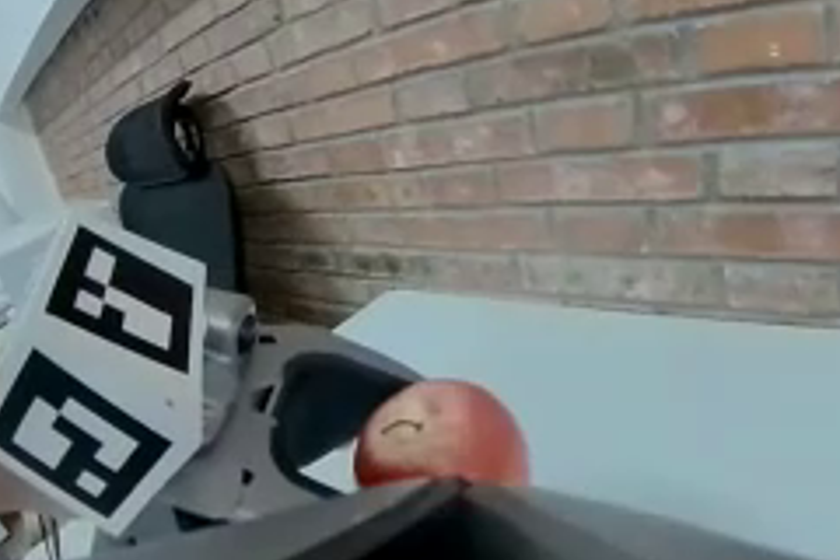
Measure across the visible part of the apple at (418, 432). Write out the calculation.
Actual size ≈ 7.0 cm
Endpoints: (362, 432), (519, 432)
Apparent size = 519 - 362 = 157 px
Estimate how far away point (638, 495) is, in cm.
35.6
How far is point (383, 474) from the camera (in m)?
0.21
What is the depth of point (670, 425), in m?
0.41
